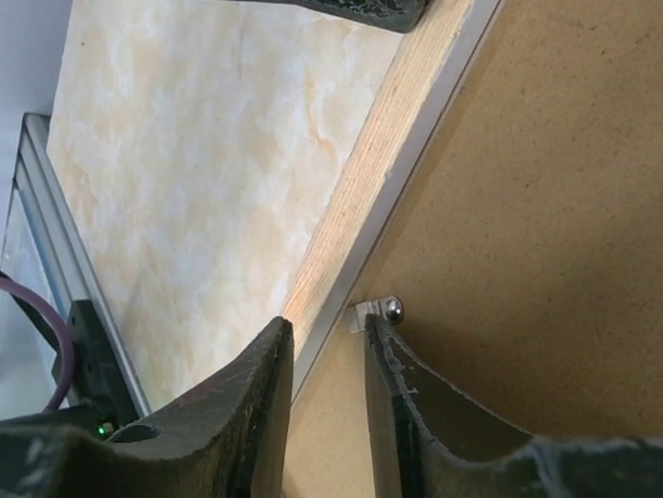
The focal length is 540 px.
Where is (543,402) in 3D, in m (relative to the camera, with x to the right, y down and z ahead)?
(0.046, 0.033, 0.115)

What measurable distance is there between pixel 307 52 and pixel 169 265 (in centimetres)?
13.6

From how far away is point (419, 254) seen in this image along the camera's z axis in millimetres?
140

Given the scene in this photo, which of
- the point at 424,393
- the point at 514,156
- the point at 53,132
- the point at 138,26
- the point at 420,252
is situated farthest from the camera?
the point at 53,132

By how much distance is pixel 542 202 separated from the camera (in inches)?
4.49

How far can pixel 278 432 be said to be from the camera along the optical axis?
0.379ft

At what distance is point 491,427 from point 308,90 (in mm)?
142

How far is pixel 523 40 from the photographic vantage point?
0.383 ft

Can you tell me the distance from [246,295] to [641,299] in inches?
6.04

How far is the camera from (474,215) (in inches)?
5.01

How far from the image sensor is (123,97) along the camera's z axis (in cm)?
31.4

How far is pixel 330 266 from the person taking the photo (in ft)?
0.50

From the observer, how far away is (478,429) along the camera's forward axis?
0.246 ft

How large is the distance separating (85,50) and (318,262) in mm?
291

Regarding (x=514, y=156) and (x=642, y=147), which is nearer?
(x=642, y=147)

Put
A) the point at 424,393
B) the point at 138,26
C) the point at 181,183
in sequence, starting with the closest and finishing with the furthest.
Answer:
the point at 424,393
the point at 181,183
the point at 138,26

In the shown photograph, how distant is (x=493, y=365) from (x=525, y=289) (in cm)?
2.0

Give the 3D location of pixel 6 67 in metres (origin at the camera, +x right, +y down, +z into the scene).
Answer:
(-0.264, -0.148, 0.444)

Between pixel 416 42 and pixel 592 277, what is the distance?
0.07 meters

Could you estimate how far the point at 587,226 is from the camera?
10.7 cm

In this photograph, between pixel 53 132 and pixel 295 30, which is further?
pixel 53 132

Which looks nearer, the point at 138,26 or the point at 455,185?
the point at 455,185

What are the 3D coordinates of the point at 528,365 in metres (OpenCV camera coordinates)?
(0.043, 0.026, 0.117)
